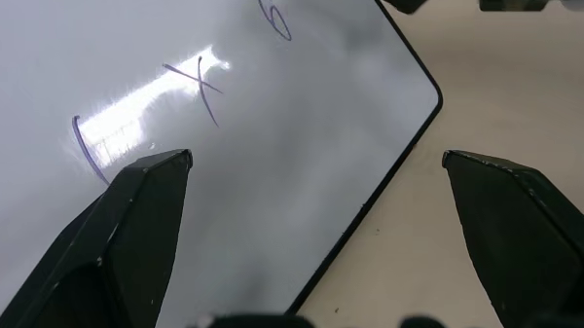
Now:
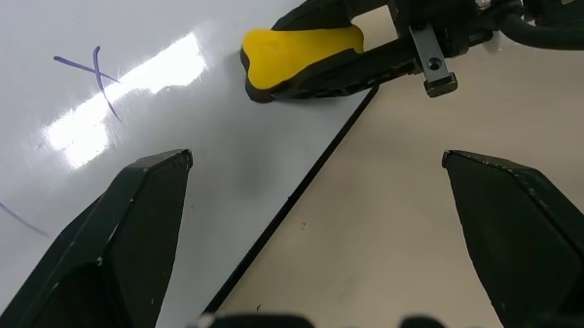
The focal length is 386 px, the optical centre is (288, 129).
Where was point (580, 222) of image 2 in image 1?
on the gripper
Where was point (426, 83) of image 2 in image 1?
moved
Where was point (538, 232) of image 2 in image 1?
on the gripper
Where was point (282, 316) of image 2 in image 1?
on the gripper
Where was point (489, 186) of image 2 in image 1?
on the gripper
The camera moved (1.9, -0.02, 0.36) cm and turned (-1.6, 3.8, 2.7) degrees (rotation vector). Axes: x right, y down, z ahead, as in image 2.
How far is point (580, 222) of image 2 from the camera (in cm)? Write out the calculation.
Match in image 1: it moves with the camera, so can't triangulate
Depth ≈ 6.4 cm
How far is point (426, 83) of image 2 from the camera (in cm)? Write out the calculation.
Match in image 1: it moved, so can't triangulate
Depth ≈ 17.1 cm
